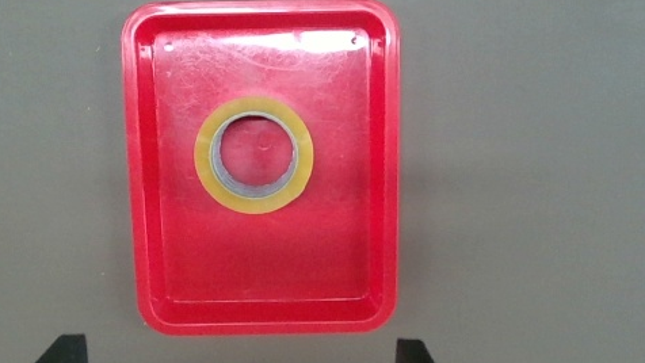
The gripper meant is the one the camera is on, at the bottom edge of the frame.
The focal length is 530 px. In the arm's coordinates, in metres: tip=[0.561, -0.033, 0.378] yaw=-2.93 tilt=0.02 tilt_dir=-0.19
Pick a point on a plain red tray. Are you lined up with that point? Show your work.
Plain red tray: at (309, 266)
Where the gripper would land: (272, 178)
Offset right in the picture ≈ 0.038 m
Offset up in the picture ≈ -0.095 m
Picture right, in the arm's axes = (cos(yaw), sin(yaw)) = (cos(-2.93), sin(-2.93)) = (-0.978, -0.210)
Picture up, in the arm's axes = (-sin(yaw), cos(yaw)) = (0.210, -0.978)
Move = offset right × picture right + offset up × picture up = 0.038 × (-0.978, -0.210) + (-0.095) × (0.210, -0.978) = (-0.057, 0.085) m
New position = tip + move = (0.561, -0.033) + (-0.057, 0.085) = (0.504, 0.052) m
Length of the move = √((-0.057)² + 0.085²) = 0.102 m
Lined up (within 0.02 m)? 0.102 ≥ 0.02, so no
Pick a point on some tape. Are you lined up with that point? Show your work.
Tape: at (243, 198)
Where the gripper would land: (272, 178)
Offset right in the picture ≈ -0.027 m
Offset up in the picture ≈ -0.012 m
Picture right, in the arm's axes = (cos(yaw), sin(yaw)) = (cos(-2.93), sin(-2.93)) = (-0.978, -0.210)
Picture up, in the arm's axes = (-sin(yaw), cos(yaw)) = (0.210, -0.978)
Move = offset right × picture right + offset up × picture up = -0.027 × (-0.978, -0.210) + (-0.012) × (0.210, -0.978) = (0.024, 0.017) m
New position = tip + move = (0.561, -0.033) + (0.024, 0.017) = (0.585, -0.016) m
Length of the move = √(0.024² + 0.017²) = 0.029 m
Lined up (within 0.02 m)? 0.029 ≥ 0.02, so no
